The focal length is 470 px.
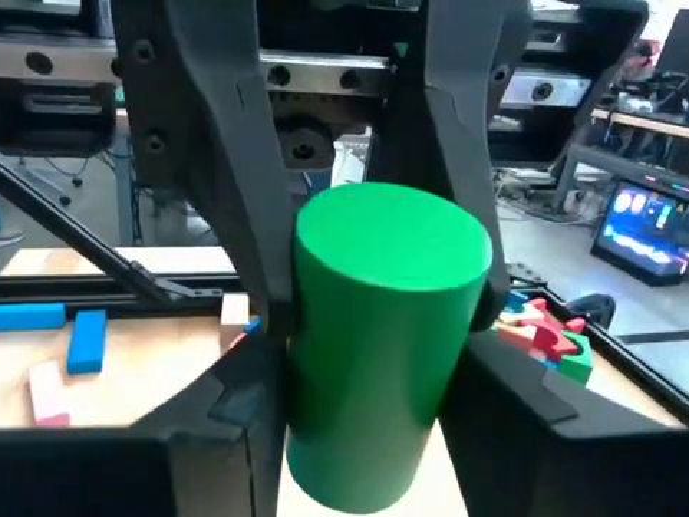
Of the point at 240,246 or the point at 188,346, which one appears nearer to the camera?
the point at 240,246

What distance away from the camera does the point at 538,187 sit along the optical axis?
4.16 m

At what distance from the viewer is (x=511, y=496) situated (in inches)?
2.54

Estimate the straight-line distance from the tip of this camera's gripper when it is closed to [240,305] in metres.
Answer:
0.42

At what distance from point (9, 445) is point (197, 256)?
642 millimetres

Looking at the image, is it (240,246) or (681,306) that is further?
(681,306)

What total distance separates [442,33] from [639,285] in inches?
129.05

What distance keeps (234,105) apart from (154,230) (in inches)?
101.15

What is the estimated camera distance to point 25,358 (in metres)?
0.43

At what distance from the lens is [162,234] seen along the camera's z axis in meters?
2.40

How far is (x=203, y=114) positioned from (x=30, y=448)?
68 mm

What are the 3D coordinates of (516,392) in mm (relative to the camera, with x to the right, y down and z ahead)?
(25, 19, 69)

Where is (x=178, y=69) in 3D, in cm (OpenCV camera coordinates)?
(-3.2, -3.7, 8.8)

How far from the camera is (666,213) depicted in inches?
112.35

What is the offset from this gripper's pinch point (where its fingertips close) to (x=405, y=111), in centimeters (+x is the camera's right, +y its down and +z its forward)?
(1.3, -5.4, 0.4)

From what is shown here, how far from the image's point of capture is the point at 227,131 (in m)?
0.08

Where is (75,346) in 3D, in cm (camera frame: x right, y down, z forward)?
(-26.2, 8.6, 42.9)

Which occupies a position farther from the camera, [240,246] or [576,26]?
[576,26]

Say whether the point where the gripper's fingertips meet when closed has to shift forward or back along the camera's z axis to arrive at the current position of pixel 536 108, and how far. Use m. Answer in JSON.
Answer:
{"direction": "forward", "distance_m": 0.047}

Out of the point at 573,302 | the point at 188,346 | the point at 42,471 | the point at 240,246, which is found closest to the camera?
the point at 42,471

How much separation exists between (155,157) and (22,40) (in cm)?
3.9

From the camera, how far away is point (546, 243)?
334.4 cm

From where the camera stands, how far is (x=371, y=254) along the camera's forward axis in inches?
2.74

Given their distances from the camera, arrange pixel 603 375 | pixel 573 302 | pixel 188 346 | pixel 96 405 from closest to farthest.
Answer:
pixel 96 405, pixel 188 346, pixel 603 375, pixel 573 302

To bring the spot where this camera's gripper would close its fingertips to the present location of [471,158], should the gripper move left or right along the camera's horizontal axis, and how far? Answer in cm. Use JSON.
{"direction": "right", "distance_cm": 2.3}

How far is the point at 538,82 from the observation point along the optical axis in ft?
0.47

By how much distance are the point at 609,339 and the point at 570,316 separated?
4.7 centimetres
